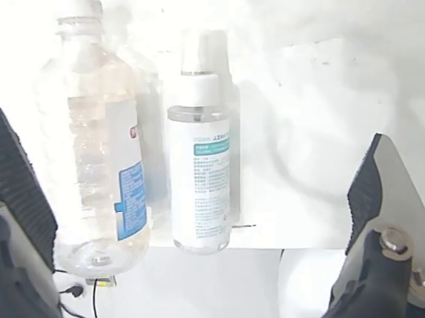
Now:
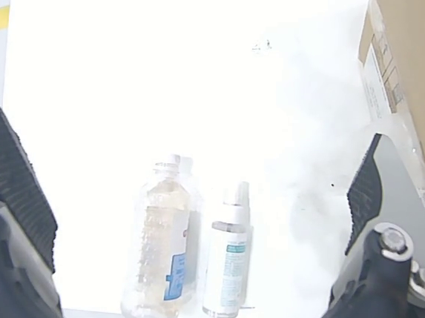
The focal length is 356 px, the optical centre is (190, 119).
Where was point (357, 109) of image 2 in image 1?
out of view
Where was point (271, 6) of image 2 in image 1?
out of view
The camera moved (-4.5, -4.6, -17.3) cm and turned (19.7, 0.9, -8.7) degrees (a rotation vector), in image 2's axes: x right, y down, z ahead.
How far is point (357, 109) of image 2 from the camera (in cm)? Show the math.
Match in image 1: out of view, so can't triangulate
Estimated depth: about 37.4 cm
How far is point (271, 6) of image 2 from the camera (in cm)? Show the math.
Match in image 1: out of view, so can't triangulate
Estimated depth: about 41.1 cm
